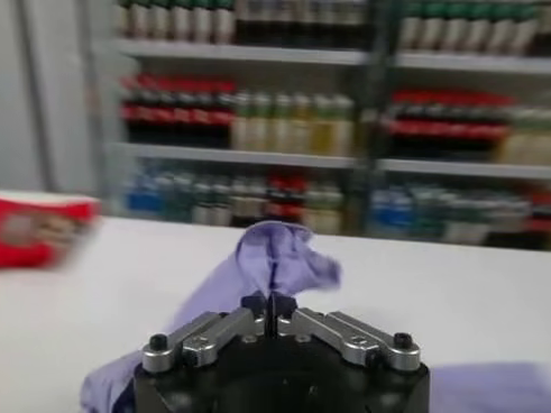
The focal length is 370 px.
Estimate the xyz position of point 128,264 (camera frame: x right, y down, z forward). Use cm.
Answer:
(-21.2, 8.3, 51.6)

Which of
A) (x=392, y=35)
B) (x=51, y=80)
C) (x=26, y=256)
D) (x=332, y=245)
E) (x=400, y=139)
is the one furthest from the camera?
(x=51, y=80)

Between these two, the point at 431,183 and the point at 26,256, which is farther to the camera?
the point at 431,183

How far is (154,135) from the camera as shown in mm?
1383

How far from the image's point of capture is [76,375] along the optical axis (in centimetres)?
34.0

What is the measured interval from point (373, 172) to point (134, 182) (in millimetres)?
923

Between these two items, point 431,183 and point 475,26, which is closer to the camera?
point 475,26

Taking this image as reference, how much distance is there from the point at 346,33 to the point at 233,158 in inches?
22.66

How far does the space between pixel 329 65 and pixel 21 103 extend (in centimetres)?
162.1

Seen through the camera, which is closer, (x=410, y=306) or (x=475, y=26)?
(x=410, y=306)

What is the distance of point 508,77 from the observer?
1.64m

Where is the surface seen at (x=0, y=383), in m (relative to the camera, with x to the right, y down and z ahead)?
(-0.259, 0.166, 0.323)

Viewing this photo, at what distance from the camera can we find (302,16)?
1.25 m

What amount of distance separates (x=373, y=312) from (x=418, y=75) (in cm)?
137.0

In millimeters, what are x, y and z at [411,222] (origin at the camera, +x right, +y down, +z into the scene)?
(527, 64, 1489)

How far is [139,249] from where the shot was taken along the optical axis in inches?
21.89

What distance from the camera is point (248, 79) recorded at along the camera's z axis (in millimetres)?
1584

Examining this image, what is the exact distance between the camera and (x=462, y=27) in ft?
4.18

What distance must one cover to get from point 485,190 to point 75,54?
79.85 inches

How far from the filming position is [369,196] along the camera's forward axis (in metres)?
1.36

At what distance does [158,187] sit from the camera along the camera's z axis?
142.0 centimetres

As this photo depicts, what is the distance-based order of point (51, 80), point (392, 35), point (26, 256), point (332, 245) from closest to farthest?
point (26, 256), point (332, 245), point (392, 35), point (51, 80)

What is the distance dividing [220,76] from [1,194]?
3.411 ft
